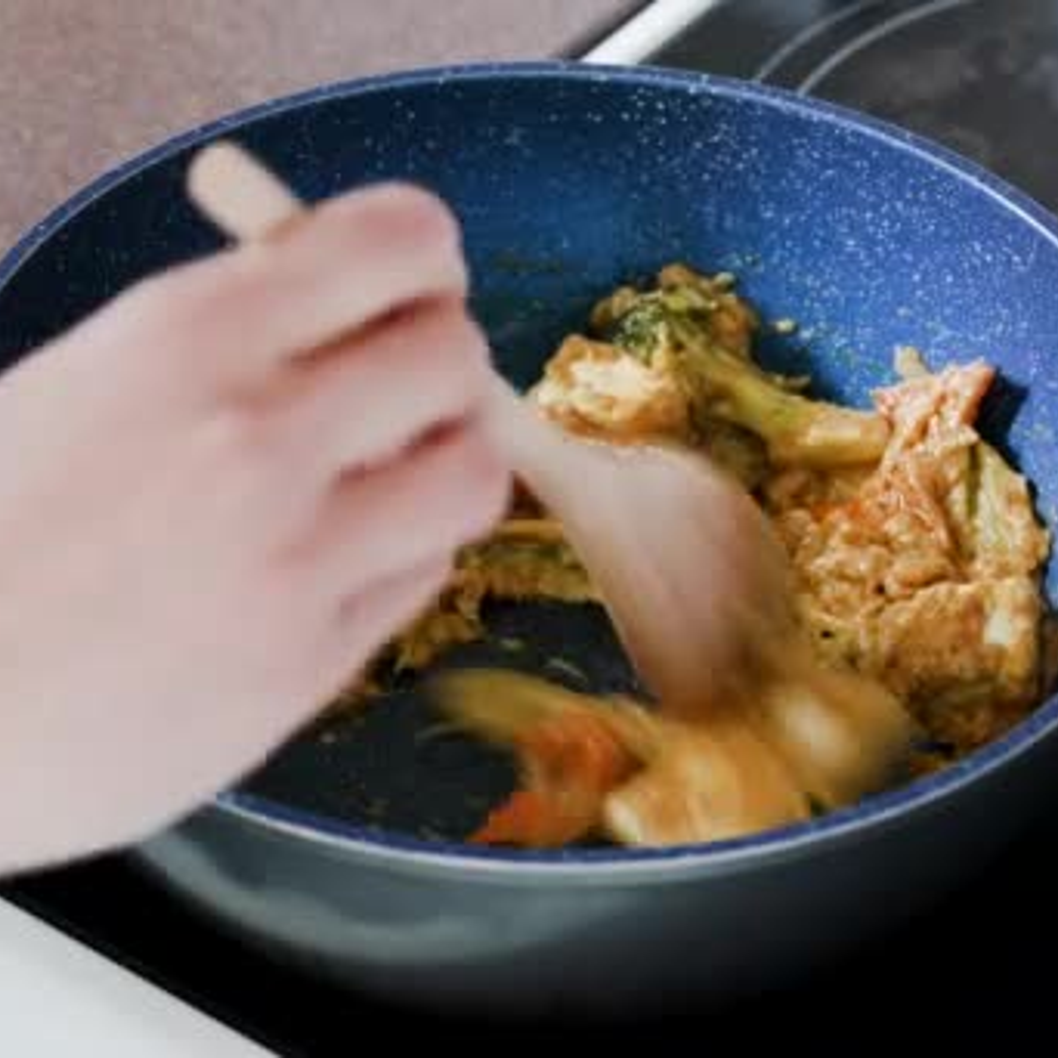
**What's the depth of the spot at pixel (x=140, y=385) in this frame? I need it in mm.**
about 565 mm

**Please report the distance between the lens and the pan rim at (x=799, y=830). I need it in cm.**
about 63.5 cm

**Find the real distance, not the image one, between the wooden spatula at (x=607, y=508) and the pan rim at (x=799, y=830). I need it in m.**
about 0.122 m

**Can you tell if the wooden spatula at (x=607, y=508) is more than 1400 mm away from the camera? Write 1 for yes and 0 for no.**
0

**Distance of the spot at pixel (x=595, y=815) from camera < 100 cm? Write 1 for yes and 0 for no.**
1

